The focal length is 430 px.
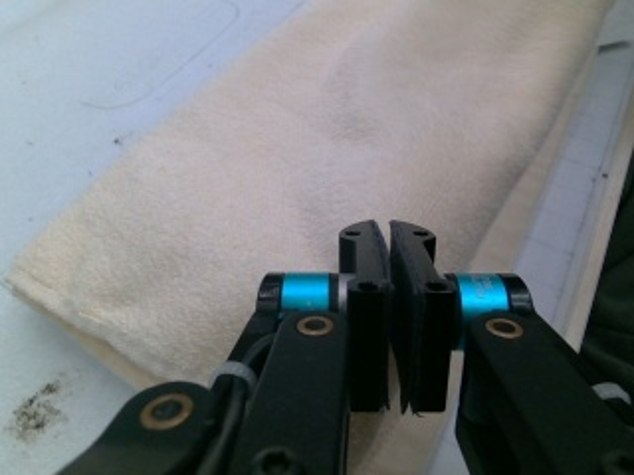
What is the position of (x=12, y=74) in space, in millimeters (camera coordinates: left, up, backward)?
(219, 118, -321)

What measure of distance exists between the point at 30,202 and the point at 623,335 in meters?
0.345

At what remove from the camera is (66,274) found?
7.11 inches

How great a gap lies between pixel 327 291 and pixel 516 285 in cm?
3.9

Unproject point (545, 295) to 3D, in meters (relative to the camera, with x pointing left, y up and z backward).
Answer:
(-0.098, -0.025, -0.178)

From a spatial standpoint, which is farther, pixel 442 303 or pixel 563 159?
pixel 563 159

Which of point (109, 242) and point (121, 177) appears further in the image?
point (121, 177)

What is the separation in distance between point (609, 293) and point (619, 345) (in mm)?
34

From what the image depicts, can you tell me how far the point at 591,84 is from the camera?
25.1 cm

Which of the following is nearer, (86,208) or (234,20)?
(86,208)

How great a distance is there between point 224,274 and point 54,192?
0.419ft

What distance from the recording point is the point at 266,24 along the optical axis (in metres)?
0.326

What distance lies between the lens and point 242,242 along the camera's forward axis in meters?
0.195

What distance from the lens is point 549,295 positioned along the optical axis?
0.177 m

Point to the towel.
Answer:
[317,129]

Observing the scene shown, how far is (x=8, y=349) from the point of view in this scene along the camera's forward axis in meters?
0.192

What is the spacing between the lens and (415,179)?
7.94 inches

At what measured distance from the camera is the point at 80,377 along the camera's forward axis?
7.14 inches
